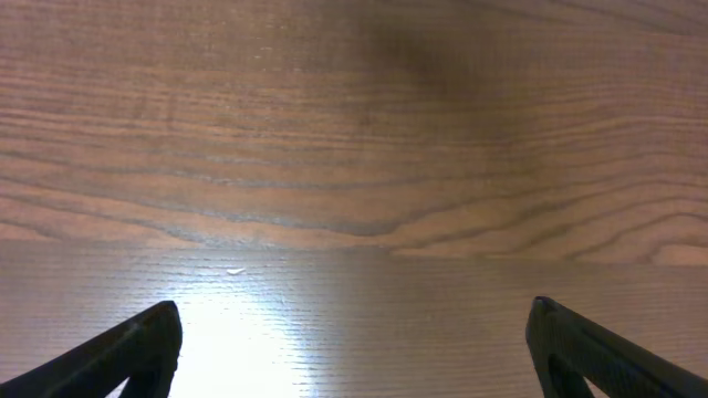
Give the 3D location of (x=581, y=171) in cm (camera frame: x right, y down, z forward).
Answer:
(18.8, -2.1, 29.1)

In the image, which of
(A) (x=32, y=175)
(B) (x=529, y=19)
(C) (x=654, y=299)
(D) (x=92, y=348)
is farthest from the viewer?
(C) (x=654, y=299)

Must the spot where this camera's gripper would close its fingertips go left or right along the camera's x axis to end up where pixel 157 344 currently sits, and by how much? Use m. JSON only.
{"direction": "left", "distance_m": 0.046}

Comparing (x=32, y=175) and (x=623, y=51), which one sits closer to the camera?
(x=32, y=175)

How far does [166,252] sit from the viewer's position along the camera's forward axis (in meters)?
0.26

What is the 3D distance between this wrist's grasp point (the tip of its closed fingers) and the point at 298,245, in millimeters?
180

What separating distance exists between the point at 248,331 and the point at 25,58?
9.70 inches

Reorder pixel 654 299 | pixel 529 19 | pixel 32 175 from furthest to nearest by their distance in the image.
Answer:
pixel 654 299 → pixel 529 19 → pixel 32 175

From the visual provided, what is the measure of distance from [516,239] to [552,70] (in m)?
0.14

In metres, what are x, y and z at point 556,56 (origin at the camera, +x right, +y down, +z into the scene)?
(0.165, -0.113, 0.285)

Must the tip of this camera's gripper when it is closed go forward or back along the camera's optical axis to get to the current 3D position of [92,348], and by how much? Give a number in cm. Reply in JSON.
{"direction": "back", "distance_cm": 2.7}

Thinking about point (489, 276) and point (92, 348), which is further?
point (489, 276)

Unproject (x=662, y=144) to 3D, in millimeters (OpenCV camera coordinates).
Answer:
(261, -45, 298)

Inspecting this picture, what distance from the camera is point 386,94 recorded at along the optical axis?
27.2 cm

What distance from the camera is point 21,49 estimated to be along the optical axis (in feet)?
0.80

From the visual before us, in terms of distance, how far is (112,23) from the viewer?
250mm

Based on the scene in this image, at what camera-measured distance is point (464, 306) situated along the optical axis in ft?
0.94

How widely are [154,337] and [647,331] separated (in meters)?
0.38

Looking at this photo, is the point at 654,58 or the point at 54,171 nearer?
the point at 54,171

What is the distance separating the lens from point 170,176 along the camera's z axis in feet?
0.85

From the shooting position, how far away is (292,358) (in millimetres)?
274

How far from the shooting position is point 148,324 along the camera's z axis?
0.267 ft

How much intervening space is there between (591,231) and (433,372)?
0.17 meters

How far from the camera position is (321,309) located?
0.28 metres

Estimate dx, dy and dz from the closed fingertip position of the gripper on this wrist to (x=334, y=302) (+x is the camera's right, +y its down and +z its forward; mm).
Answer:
(-12, 46, 181)

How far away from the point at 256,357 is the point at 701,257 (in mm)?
383

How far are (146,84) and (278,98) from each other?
0.305 feet
